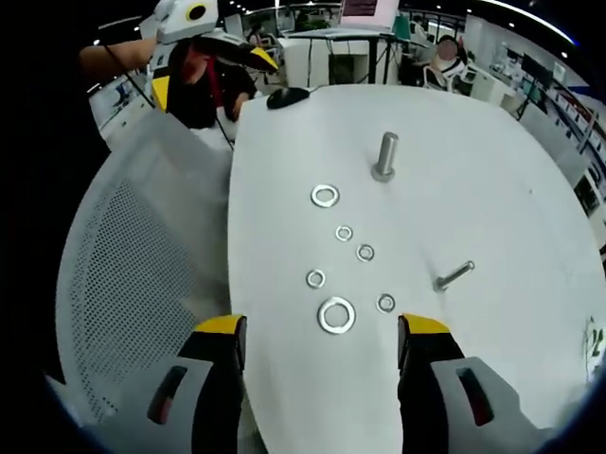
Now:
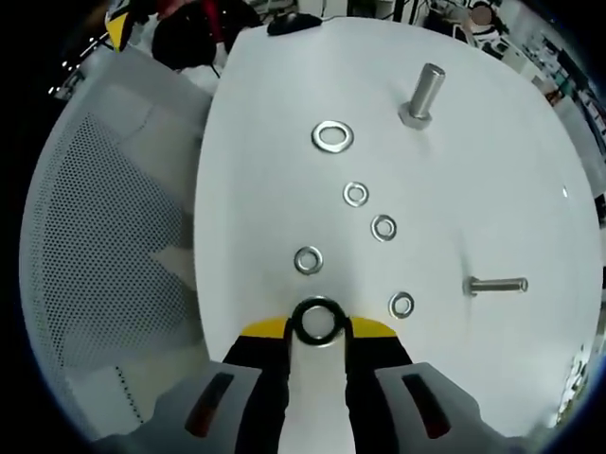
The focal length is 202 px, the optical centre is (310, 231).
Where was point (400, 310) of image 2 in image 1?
[385, 307]
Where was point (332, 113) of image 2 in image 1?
[322, 175]
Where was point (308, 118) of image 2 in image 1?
[305, 181]
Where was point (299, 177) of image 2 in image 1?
[304, 225]
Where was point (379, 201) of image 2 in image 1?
[360, 236]
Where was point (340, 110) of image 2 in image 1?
[327, 172]
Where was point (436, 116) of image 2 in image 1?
[398, 169]
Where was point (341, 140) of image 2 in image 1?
[331, 198]
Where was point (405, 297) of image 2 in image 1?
[387, 297]
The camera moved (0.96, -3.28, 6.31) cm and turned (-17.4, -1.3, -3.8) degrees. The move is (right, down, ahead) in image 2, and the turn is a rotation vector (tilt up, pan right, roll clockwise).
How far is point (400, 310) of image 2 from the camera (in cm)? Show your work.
Match in image 1: (385, 307)
Lens distortion: too large to triangulate
Estimated depth ≈ 12.1 cm
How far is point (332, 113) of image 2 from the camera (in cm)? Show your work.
Match in image 1: (322, 175)
Lens distortion: too large to triangulate
Estimated depth ≈ 16.3 cm
